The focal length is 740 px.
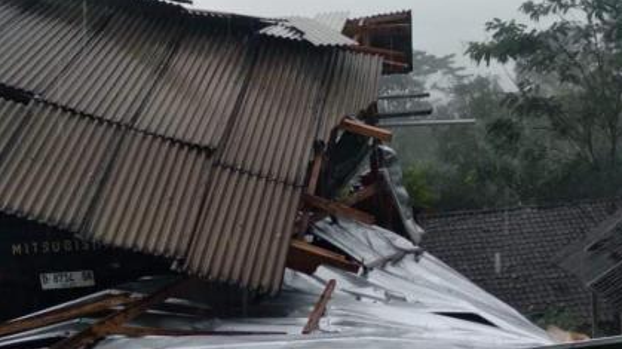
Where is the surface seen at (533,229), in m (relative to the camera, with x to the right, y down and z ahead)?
(6.11, 1.51, 20.45)

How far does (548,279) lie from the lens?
18.7 m

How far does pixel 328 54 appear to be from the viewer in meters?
9.03

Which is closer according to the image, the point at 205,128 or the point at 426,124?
the point at 205,128

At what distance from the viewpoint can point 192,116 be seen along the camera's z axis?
7.79 m

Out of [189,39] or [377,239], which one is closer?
[189,39]

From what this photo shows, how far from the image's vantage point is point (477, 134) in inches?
1163

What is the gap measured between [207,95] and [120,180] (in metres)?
1.54

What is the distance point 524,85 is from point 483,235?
6.58 meters

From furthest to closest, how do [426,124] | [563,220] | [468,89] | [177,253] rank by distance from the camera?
[468,89], [563,220], [426,124], [177,253]

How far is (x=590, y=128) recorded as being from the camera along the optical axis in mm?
24865

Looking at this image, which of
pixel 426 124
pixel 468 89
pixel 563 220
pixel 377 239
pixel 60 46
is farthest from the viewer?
pixel 468 89

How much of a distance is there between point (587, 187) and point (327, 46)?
737 inches

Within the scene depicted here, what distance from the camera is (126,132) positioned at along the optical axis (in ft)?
24.4

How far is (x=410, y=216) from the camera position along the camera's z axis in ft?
41.9

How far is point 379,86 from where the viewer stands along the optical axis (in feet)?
29.8

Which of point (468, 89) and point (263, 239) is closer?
point (263, 239)

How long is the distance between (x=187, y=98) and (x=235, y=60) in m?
0.96

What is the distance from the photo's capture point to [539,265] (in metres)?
19.2

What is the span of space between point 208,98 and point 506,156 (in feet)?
65.1

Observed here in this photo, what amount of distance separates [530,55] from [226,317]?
19897mm

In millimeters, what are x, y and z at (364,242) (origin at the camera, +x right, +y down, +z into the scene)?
(720, 921, 10011)

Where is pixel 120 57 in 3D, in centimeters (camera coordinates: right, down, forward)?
(-215, -132, 841)
